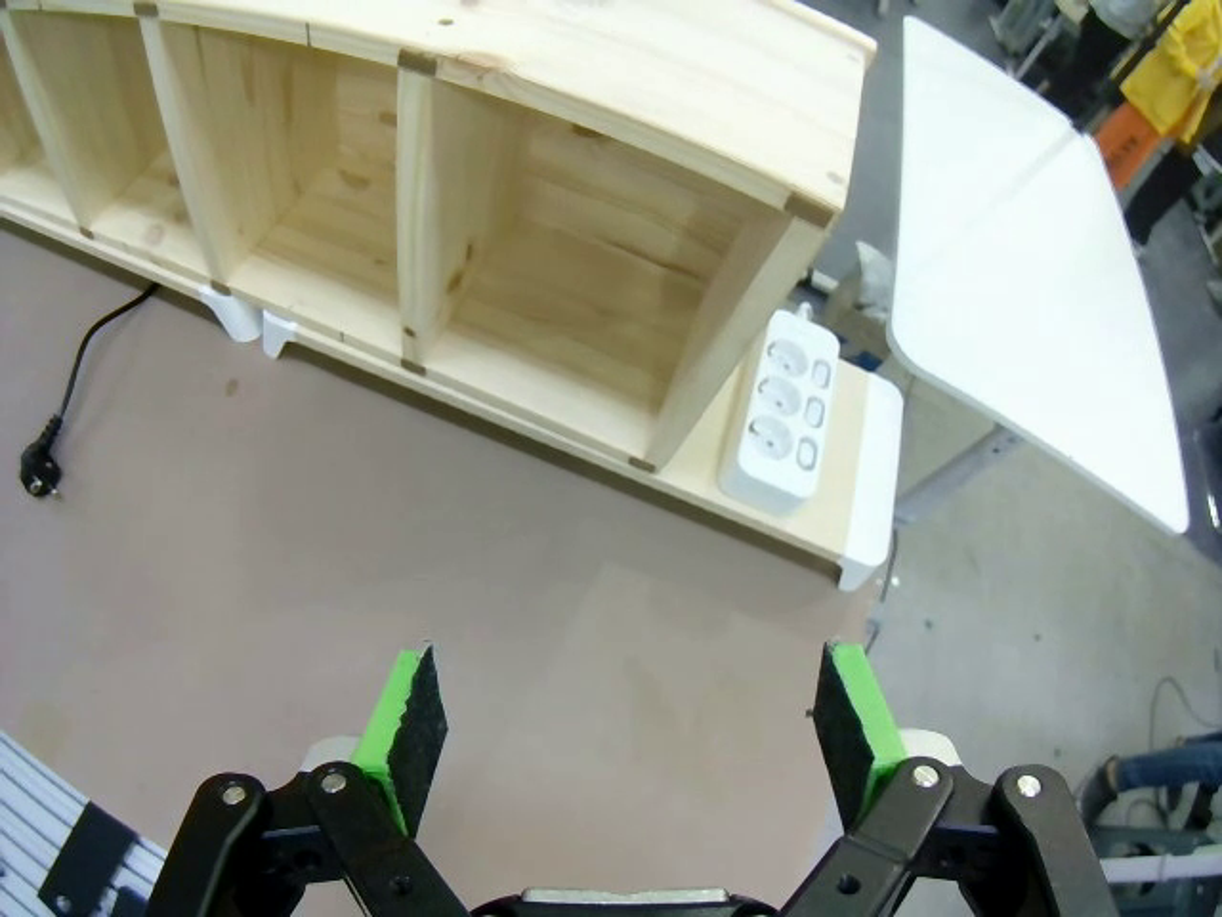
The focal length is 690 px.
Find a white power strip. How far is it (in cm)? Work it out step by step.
Location: (774, 449)
Opposite edges: (739, 401), (828, 424)
Size in pixels = sqrt((828 - 739)^2 + (424 - 401)^2) = 92 px
Real size ≈ 7.6 cm
Depth = focal length * real size / size in pixels = 690 * 7.6 / 92 = 57.0 cm
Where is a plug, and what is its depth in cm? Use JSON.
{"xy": [41, 469], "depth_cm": 43.0}
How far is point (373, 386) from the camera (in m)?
0.56
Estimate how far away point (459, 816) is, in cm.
43.9
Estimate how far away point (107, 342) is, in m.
0.51
